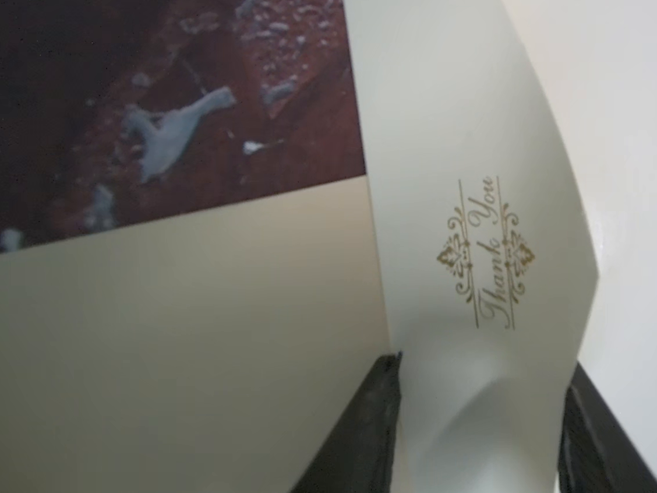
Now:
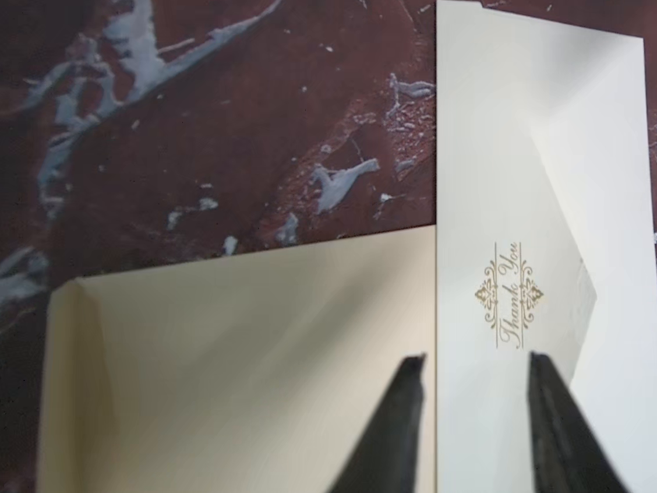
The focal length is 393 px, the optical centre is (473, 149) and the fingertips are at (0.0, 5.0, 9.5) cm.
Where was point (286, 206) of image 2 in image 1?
[89, 176]
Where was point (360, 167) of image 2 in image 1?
[203, 103]
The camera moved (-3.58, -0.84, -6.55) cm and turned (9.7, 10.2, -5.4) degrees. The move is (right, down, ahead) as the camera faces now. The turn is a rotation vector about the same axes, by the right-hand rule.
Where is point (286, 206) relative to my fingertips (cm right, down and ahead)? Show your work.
Match in image 1: (89, 176)
Lens distortion: small
Without the rotation = (89, 176) rotated by (-9.7, -10.2, 5.4) degrees = (-95, 209)
Parallax in x = -95 - 286 = -381 px
Pixels from centre = -95 - 473 = -568 px
Depth = (focal length × move right - pixels from centre × move ahead) / parallax = (393 × (-3.58) - (-568) × (-6.55)) / (-381) = (-1406.94 - 3720.4) / (-381) = -5127.34 / (-381) = 13.5 cm
Right of the camera ≈ -6.4 cm
Down from the camera ≈ 1.8 cm
Offset = (right, down, depth) - fingertips = (-6.4, 1.8, 13.5) - (0.0, 5.0, 9.5) = (-6.4, -3.2, 4.0) cm
If I closed now, would that point be between the fingertips? no
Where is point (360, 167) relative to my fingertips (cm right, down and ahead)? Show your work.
Match in image 1: (203, 103)
Lens distortion: small
Without the rotation = (203, 103) rotated by (-9.7, -10.2, 5.4) degrees = (92, 135)
Parallax in x = 92 - 360 = -268 px
Pixels from centre = 92 - 473 = -381 px
Depth = (focal length × move right - pixels from centre × move ahead) / parallax = (393 × (-3.58) - (-381) × (-6.55)) / (-268) = (-1406.94 - 2495.55) / (-268) = -3902.49 / (-268) = 14.6 cm
Right of the camera = (x - centre x) × depth / focal length = (360 - 473) × 14.6 / 393 = -4.2 cm
Down from the camera = (y - centre y) × depth / focal length = (167 - 149) × 14.6 / 393 = 0.7 cm
Offset = (right, down, depth) - fingertips = (-4.2, 0.7, 14.6) - (0.0, 5.0, 9.5) = (-4.2, -4.3, 5.1) cm
If I closed now, would that point be between the fingertips? no
